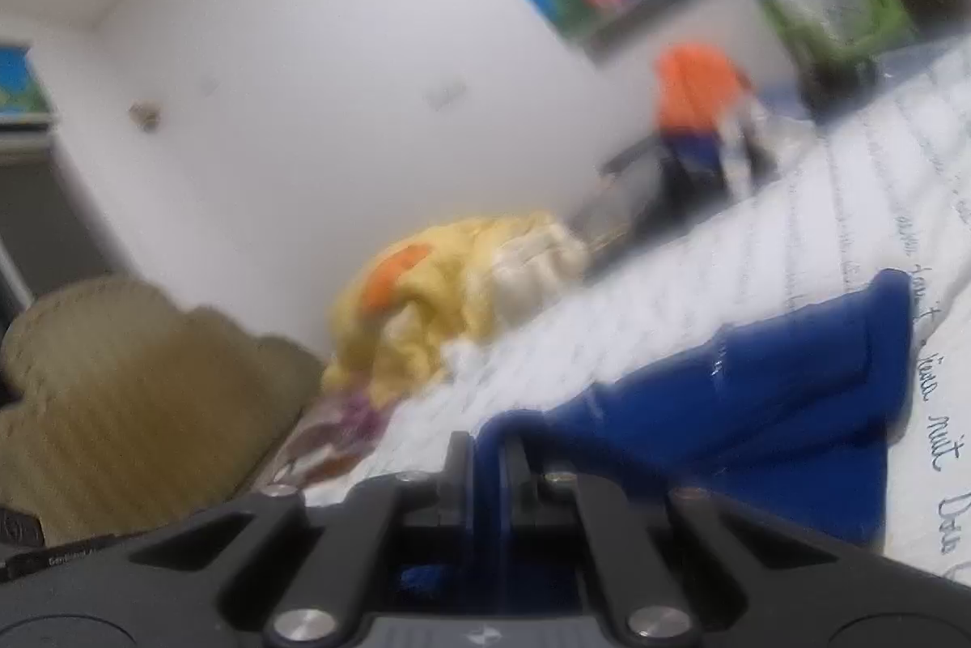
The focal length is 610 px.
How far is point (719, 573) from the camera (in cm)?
6.5
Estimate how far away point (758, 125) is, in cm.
94.7
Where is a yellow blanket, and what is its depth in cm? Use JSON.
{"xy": [421, 293], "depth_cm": 127.3}
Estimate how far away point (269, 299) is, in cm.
267.7
